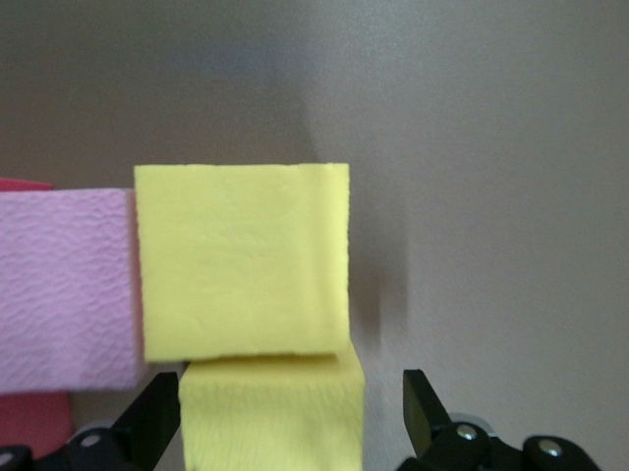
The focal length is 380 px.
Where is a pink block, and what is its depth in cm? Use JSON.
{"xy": [71, 329], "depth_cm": 11.0}
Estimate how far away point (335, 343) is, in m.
0.116
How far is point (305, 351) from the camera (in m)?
0.116
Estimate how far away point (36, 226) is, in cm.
10.8
